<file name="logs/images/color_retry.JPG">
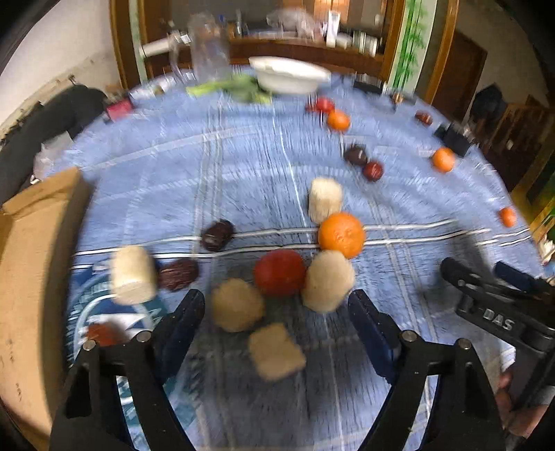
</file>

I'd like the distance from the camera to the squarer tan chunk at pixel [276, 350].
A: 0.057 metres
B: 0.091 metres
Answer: B
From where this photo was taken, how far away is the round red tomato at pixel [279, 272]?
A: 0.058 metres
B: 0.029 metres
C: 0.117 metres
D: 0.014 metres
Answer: C
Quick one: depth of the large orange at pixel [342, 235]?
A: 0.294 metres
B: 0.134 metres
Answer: B
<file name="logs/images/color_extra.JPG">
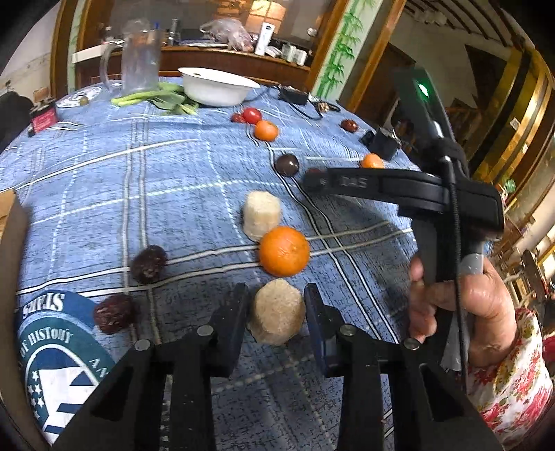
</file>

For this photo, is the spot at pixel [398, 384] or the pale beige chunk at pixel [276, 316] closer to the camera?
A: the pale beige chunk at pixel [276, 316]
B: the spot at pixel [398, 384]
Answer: B
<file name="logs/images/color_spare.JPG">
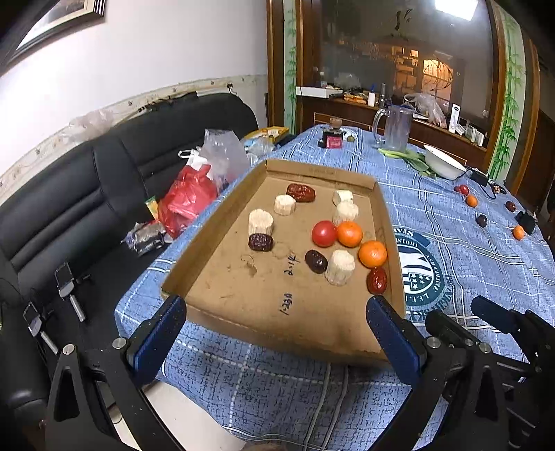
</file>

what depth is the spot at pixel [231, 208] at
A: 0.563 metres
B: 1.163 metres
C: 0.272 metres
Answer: C
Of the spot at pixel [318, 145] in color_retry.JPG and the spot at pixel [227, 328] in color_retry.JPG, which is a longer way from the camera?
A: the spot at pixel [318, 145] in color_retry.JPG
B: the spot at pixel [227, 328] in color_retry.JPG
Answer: A
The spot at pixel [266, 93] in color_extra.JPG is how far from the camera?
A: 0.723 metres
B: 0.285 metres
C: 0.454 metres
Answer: C
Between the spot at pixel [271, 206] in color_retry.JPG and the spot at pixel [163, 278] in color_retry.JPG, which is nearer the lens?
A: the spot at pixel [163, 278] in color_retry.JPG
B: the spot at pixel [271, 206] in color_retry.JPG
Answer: A
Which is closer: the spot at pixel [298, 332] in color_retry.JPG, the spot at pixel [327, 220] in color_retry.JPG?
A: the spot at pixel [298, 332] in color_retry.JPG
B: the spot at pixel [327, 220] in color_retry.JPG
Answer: A
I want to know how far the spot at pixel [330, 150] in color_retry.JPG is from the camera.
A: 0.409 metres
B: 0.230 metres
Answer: B
